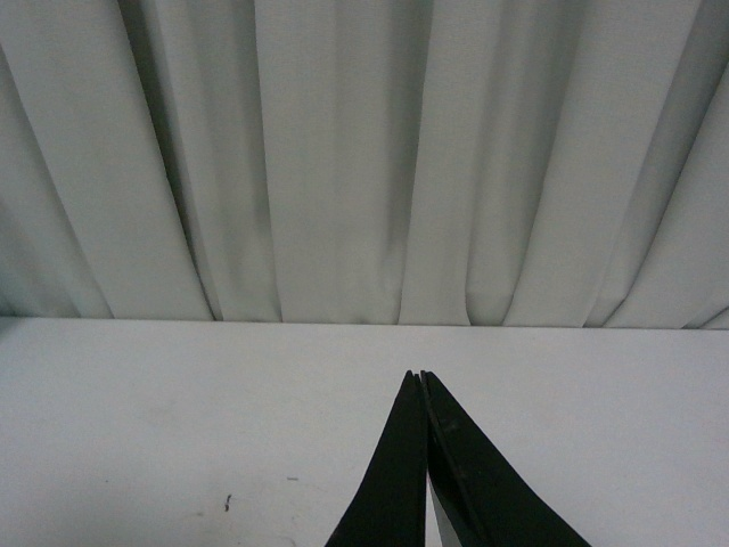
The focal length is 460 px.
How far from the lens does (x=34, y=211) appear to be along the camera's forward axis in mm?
499

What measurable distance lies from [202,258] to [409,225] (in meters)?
0.246

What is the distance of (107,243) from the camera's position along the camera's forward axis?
1.681 feet

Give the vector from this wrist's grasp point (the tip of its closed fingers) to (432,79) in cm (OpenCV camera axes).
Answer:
(5.0, -19.4, 28.8)

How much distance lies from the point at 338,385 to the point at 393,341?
0.097m

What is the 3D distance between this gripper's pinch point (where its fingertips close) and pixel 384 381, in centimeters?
40.4

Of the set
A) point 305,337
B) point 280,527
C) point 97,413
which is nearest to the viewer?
point 280,527

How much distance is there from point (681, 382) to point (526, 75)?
36.7 centimetres

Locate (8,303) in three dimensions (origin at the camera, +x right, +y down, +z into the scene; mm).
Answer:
(-471, 33, 594)

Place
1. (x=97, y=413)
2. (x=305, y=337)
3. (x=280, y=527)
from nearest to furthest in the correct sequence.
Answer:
(x=280, y=527) → (x=97, y=413) → (x=305, y=337)

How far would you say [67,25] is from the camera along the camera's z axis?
376 mm

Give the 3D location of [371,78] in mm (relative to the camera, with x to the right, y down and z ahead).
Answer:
(6, -179, 402)

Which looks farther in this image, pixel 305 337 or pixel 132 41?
pixel 305 337

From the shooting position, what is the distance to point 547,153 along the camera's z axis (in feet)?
1.444

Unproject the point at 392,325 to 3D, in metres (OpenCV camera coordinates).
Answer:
(0.035, 0.059, 0.578)

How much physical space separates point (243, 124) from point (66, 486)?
36.2 centimetres

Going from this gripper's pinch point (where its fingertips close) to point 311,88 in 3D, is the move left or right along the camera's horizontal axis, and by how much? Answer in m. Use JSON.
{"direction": "left", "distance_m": 0.055}

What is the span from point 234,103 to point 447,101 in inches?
7.75

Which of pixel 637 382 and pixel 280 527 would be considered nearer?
pixel 280 527

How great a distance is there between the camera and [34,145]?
0.451m

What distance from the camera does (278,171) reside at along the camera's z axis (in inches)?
17.51

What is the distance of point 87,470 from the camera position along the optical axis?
40.6cm

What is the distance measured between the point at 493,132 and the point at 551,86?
6.3cm

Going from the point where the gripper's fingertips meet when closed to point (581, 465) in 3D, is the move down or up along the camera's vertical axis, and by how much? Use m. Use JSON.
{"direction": "down", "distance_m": 0.146}

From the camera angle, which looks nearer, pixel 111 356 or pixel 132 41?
pixel 132 41

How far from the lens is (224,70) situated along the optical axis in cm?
40.6

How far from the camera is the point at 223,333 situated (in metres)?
0.566
